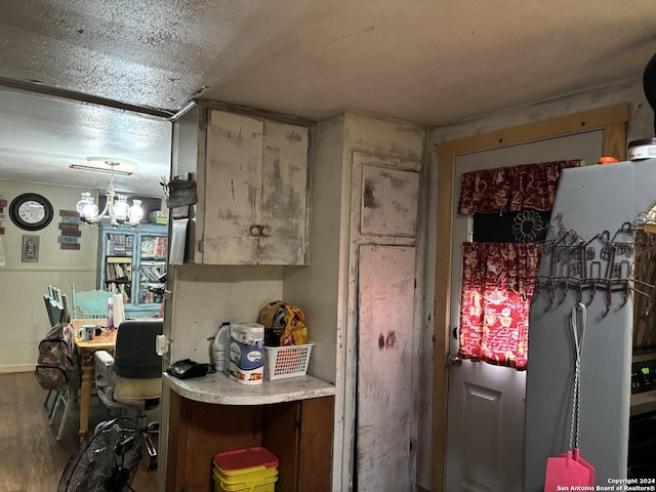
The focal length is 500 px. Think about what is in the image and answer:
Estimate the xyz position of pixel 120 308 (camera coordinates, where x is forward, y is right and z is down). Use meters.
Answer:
(4.62, -1.93, 0.58)

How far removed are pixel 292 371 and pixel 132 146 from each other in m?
2.10

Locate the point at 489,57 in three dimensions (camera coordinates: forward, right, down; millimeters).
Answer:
(1819, 592, -690)

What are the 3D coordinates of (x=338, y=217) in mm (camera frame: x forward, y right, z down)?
(2537, 55, -144)

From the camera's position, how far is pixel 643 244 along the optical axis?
1.43m

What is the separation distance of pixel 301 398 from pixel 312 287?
595 millimetres

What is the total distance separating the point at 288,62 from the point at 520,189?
123 centimetres

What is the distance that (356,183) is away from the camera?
8.44 ft

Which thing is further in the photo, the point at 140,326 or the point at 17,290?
the point at 17,290

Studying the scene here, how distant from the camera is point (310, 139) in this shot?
9.00 ft

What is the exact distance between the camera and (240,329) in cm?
254

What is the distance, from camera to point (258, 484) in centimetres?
252

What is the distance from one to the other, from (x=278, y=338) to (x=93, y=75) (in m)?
1.53

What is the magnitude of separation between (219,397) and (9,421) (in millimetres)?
3017

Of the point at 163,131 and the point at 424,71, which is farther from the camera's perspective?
the point at 163,131

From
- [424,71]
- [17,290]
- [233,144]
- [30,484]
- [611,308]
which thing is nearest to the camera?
[611,308]

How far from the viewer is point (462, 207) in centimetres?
260

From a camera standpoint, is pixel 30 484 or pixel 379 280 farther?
pixel 30 484

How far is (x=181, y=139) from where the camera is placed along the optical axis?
2627 mm

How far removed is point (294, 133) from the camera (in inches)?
106

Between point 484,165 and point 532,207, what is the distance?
382mm

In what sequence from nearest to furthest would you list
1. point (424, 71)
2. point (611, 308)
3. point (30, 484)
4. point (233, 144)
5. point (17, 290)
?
point (611, 308)
point (424, 71)
point (233, 144)
point (30, 484)
point (17, 290)

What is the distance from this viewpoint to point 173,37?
5.58 ft
